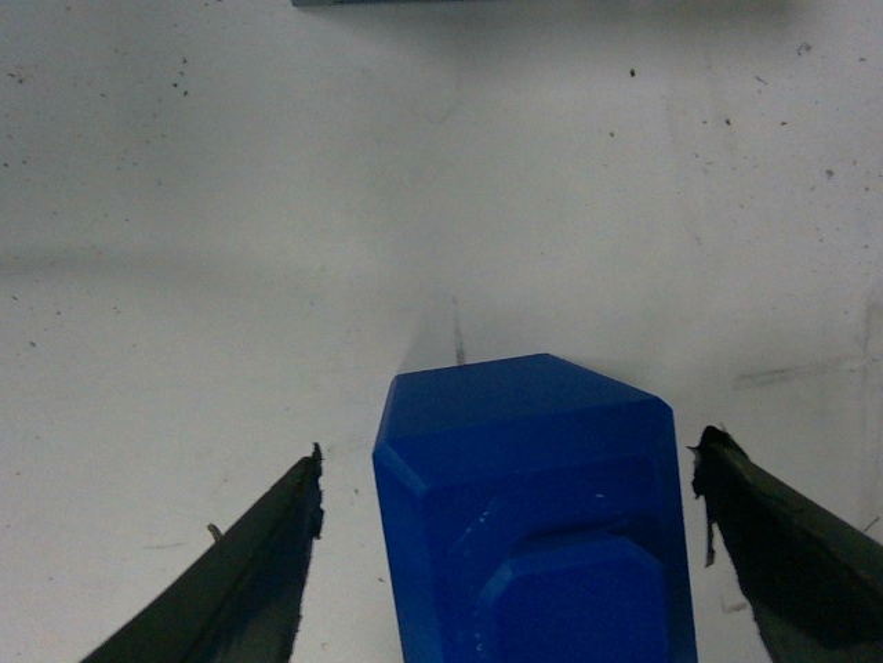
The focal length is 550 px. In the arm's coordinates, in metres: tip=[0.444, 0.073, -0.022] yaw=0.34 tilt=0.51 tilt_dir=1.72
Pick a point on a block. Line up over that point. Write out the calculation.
Block: pixel (531, 513)
Where the gripper would land: (485, 461)
Offset right in the image ≈ 0.000 m
Offset up in the image ≈ 0.001 m
Image right, in the arm's axes = (cos(yaw), sin(yaw)) = (cos(0.34), sin(0.34)) = (0.943, 0.333)
Image up, in the arm's axes = (-sin(yaw), cos(yaw)) = (-0.333, 0.943)
Move = offset right * image right + offset up * image up = 0.000 * (0.943, 0.333) + 0.001 * (-0.333, 0.943) = (0.000, 0.001) m
New position = tip + move = (0.444, 0.073) + (0.000, 0.001) = (0.444, 0.074) m
Distance to move = sqrt(0.000^2 + 0.001^2) = 0.001 m
Lined up before moving (within 0.02 m)? 0.001 < 0.02, so yes
